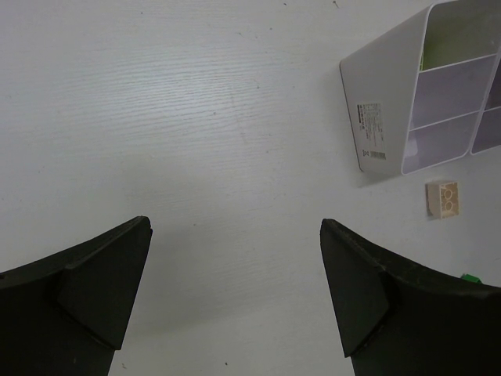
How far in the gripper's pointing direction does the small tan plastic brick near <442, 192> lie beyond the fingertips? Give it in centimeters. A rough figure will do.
17 centimeters
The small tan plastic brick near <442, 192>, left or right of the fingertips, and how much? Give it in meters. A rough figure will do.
0.27 meters to the right
